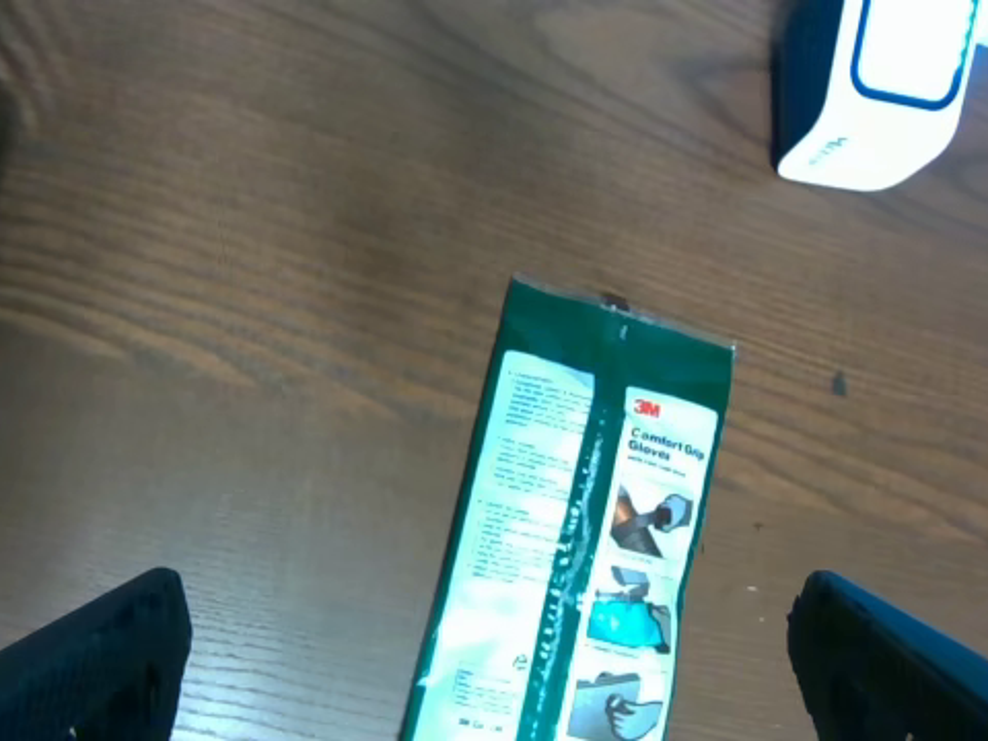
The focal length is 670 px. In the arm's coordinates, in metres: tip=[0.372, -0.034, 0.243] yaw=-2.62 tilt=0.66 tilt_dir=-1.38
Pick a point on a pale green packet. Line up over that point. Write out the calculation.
Pale green packet: pixel (558, 604)
Spot straight below the gripper: (357, 517)
Offset right in the picture ~ 0.102 m
Offset up in the picture ~ -0.043 m
Picture right, in the arm's axes = (cos(yaw), sin(yaw)) = (cos(-2.62), sin(-2.62)) = (-0.867, -0.498)
Picture up, in the arm's axes = (-sin(yaw), cos(yaw)) = (0.498, -0.867)
Move = offset right * picture right + offset up * picture up = 0.102 * (-0.867, -0.498) + (-0.043) * (0.498, -0.867) = (-0.110, -0.014) m
New position = tip + move = (0.372, -0.034) + (-0.110, -0.014) = (0.262, -0.048) m
Length of the move = sqrt((-0.110)**2 + (-0.014)**2) = 0.111 m
Already lined up (within 0.02 m)? 0.111 >= 0.02, so no
